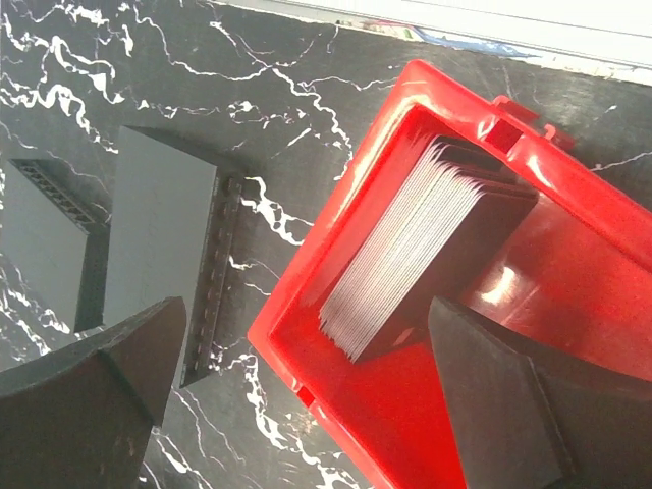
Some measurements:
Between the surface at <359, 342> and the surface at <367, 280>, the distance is 2.6 cm.
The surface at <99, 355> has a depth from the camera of 9.0 cm.
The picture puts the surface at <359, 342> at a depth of 17.4 cm.
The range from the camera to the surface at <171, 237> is 28.2 cm.
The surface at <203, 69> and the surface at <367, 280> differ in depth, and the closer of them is the surface at <367, 280>.
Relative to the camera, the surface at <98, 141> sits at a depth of 36.1 cm.
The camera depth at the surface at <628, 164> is 16.5 cm.
